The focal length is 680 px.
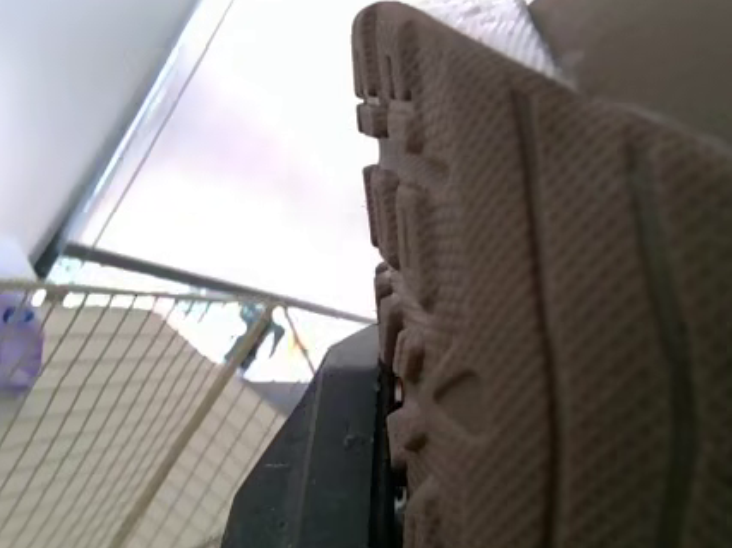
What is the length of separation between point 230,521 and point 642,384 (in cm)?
4.1

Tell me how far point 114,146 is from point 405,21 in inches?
43.68

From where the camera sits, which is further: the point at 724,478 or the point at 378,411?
the point at 378,411

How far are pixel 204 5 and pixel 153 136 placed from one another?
0.720 ft

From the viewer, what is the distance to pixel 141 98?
1084mm

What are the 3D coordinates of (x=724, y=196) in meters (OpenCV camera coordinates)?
(0.028, -0.006, 0.051)

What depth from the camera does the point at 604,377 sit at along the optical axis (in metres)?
0.055

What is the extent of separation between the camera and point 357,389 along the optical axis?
2.93 inches

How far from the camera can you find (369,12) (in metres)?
0.075

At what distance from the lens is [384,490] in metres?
0.064

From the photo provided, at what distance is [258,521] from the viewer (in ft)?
0.215

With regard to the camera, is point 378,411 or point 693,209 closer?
point 693,209

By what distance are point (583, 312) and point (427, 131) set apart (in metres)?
0.023

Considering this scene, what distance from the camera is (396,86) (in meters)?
0.069

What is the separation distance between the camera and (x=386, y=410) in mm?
72

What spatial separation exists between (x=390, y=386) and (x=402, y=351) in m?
0.011

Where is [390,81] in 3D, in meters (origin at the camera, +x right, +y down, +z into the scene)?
(0.003, -0.020, 0.070)

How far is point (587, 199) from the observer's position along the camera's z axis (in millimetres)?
55

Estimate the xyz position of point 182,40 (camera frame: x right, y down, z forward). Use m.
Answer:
(-0.283, -0.363, 1.066)
